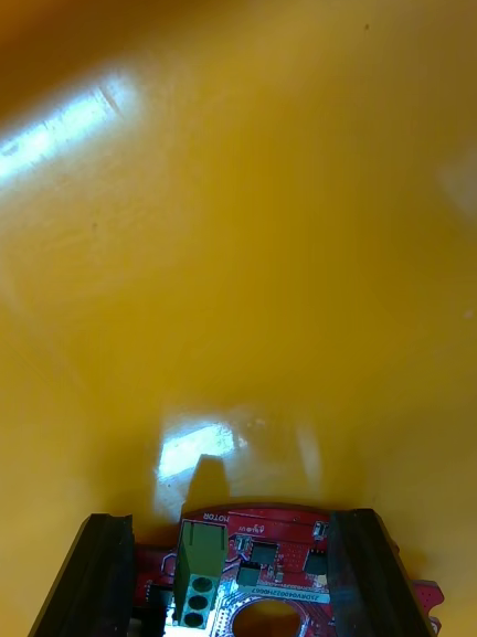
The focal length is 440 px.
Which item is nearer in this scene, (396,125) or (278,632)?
(396,125)

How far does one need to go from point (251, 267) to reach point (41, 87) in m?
0.042

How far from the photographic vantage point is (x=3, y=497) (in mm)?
100

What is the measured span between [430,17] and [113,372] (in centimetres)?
7.8

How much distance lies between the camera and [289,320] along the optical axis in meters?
0.080

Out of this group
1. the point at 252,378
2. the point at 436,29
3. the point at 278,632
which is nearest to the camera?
the point at 436,29

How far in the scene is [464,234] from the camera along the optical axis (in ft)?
0.244

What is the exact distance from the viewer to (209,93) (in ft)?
0.210

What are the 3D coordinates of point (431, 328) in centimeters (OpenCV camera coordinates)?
(3.7, 0.2, 8.2)

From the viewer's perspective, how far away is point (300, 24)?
0.060 metres

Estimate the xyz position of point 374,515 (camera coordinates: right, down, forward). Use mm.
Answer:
(30, 43, 94)

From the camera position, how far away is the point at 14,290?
3.05 inches

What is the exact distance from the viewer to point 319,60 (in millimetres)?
63

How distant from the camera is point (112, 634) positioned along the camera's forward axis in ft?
0.265

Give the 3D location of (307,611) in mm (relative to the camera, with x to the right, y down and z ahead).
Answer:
(17, 74, 108)

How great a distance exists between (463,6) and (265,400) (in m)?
0.071

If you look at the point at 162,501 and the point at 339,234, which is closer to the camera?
the point at 339,234

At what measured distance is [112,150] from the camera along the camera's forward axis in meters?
0.067

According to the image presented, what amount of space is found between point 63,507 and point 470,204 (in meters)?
0.106

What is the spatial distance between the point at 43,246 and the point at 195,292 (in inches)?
1.07

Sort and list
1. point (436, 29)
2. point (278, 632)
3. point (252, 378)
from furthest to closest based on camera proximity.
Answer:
1. point (278, 632)
2. point (252, 378)
3. point (436, 29)

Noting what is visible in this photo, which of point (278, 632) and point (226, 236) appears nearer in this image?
point (226, 236)
